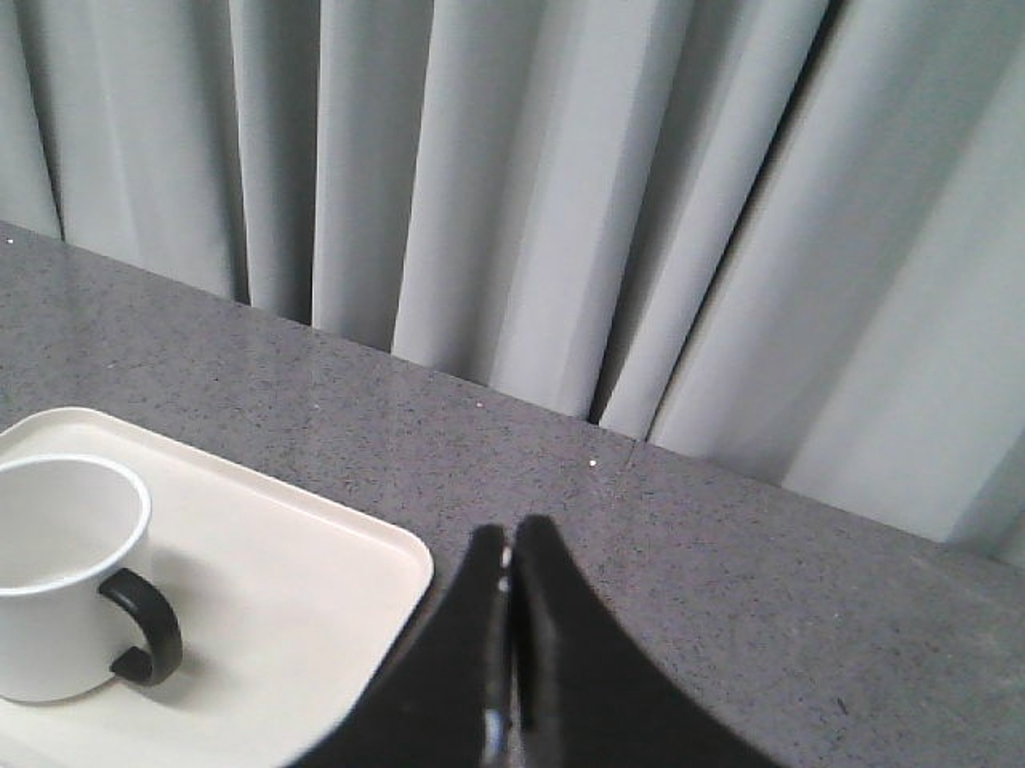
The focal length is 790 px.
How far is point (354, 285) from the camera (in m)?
0.718
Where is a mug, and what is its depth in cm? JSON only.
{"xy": [76, 511], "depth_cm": 42.4}
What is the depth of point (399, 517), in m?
0.534
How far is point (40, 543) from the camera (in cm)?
42.7
